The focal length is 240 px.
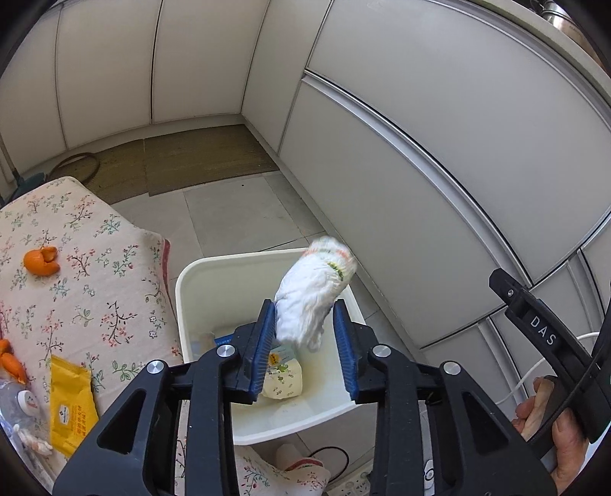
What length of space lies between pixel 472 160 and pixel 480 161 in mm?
15

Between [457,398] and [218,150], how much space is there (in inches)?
38.69

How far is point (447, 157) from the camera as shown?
0.33 metres

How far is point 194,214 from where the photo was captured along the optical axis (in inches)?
25.00

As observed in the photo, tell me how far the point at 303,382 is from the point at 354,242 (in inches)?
14.09

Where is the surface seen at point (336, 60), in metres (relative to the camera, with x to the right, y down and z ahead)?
(0.076, -0.455, 0.429)

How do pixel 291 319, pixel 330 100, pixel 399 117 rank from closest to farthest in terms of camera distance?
pixel 291 319, pixel 399 117, pixel 330 100

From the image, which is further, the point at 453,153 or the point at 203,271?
the point at 453,153

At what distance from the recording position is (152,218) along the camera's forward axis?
58.1cm

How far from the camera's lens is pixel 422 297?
1.491 ft

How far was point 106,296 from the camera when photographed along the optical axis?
0.21 meters

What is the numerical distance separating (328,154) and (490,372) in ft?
2.11

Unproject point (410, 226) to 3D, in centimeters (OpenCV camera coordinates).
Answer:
(21.0, -4.6, 43.8)

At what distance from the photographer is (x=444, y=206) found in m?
0.36

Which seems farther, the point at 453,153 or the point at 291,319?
the point at 453,153

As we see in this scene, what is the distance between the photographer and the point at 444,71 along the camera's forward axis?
0.857 feet

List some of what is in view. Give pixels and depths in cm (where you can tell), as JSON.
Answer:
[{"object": "floral table", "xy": [76, 267]}, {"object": "clear bottle", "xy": [19, 405]}, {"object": "white bin", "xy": [191, 282], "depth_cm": 26.8}, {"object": "yellow packet", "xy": [73, 405]}, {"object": "brown mat", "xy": [206, 157], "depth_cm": 79.7}, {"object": "pale wrapper", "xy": [285, 384], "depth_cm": 40.9}]

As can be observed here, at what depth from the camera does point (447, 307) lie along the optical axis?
0.40m
